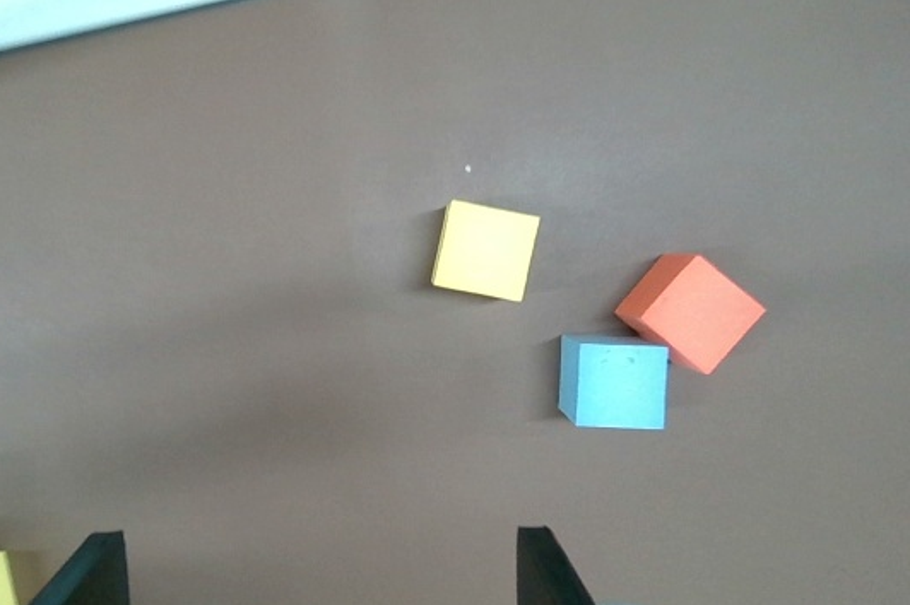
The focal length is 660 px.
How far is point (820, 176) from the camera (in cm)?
50.1
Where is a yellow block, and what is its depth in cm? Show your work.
Location: (486, 245)
Edge pixels: (441, 242), (529, 260)
Size in the image = √((529 - 441)² + (260 - 242)²) = 90 px
Physical size ≈ 6.3 cm
Depth = focal length · physical size / size in the image = 660 · 6.3 / 90 = 46.2 cm
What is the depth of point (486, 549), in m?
0.53
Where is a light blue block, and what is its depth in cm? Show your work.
Location: (611, 375)
Edge pixels: (611, 426), (615, 337)
Size in the image = √((615 - 611)² + (426 - 337)²) = 89 px
Physical size ≈ 6.3 cm
Depth = focal length · physical size / size in the image = 660 · 6.3 / 89 = 46.7 cm
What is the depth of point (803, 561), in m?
0.52
